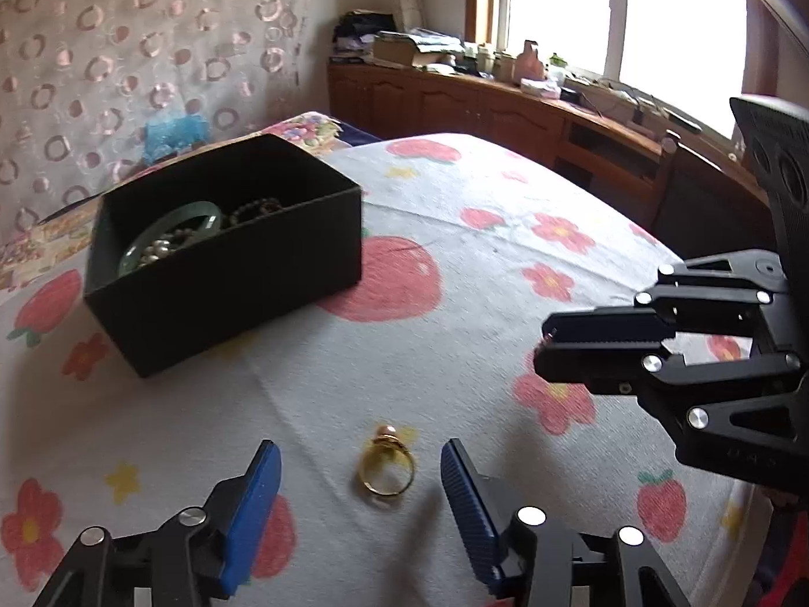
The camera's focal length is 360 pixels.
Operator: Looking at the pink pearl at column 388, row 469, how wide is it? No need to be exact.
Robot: 21mm
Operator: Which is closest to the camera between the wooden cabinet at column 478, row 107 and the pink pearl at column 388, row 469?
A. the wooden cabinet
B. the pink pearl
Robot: B. the pink pearl
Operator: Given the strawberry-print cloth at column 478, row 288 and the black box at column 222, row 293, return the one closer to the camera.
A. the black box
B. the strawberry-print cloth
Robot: A. the black box
